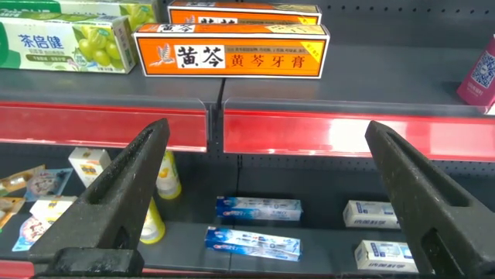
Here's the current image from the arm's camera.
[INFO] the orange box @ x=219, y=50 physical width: 5.0cm
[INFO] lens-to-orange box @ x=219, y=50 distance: 25.3cm
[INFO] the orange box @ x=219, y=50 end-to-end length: 18.8cm
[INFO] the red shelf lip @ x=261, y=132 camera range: 24.3cm
